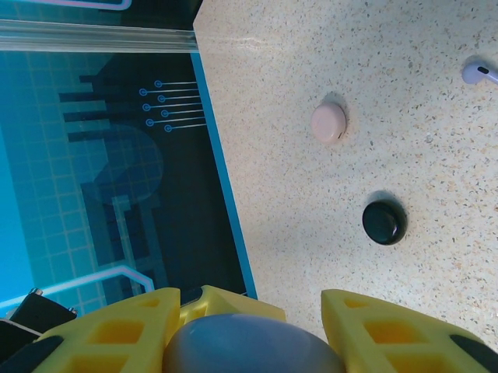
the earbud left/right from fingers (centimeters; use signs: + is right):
16.6
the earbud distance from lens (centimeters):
22.6
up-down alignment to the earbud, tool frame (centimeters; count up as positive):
5.2
